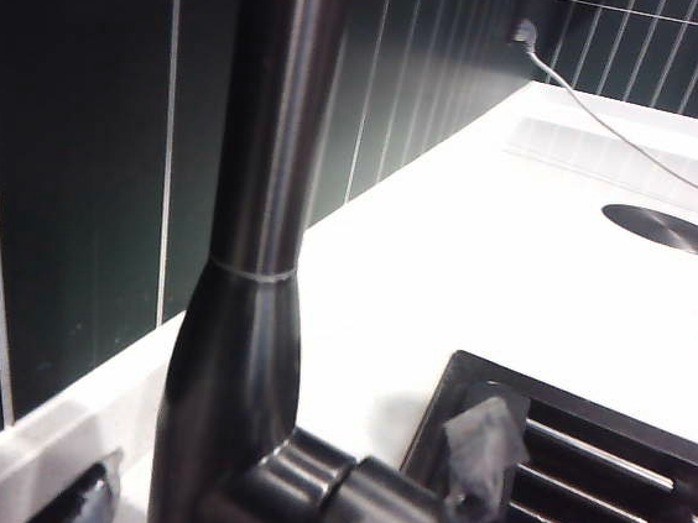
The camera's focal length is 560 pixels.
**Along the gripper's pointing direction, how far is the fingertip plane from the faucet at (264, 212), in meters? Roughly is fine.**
0.06 m

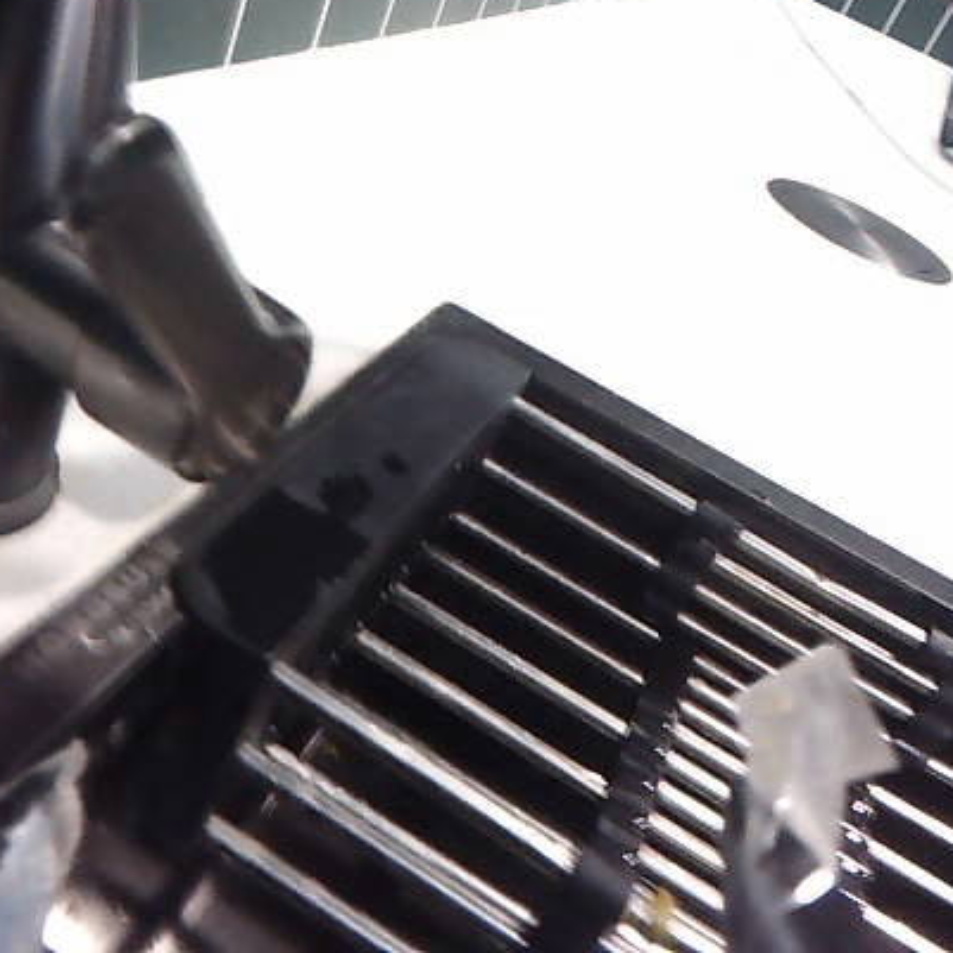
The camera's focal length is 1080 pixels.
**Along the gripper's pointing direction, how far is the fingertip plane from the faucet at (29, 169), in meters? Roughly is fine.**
0.15 m

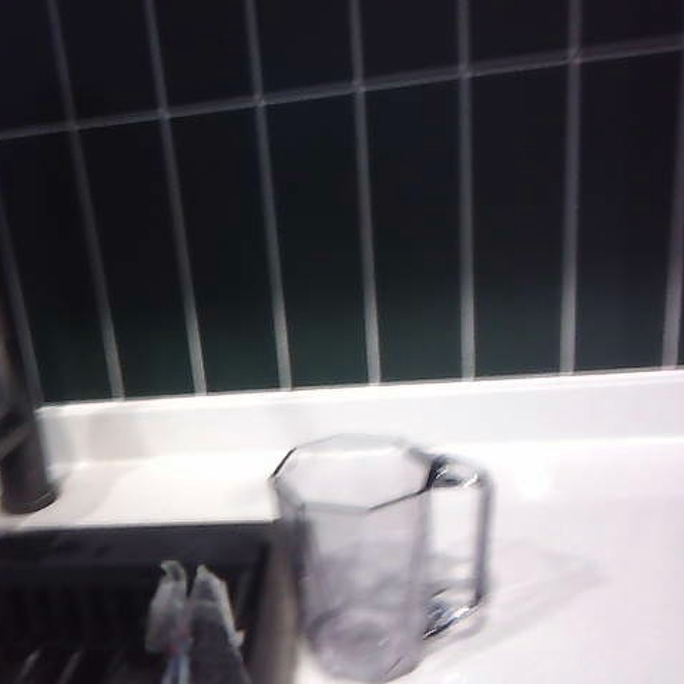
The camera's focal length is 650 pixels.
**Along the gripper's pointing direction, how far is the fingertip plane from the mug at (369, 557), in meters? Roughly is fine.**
0.14 m

